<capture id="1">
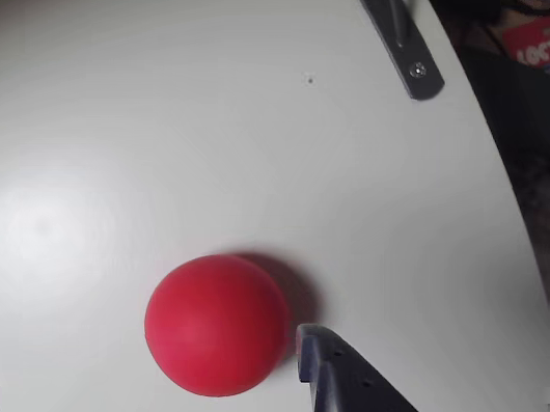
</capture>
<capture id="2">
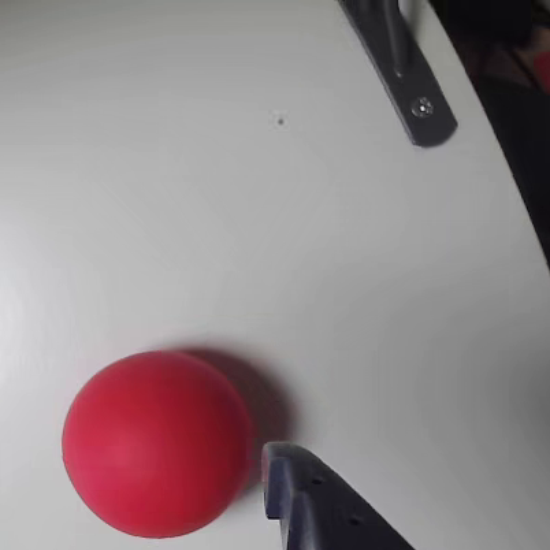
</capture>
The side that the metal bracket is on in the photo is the right.
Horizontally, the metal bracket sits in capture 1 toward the right.
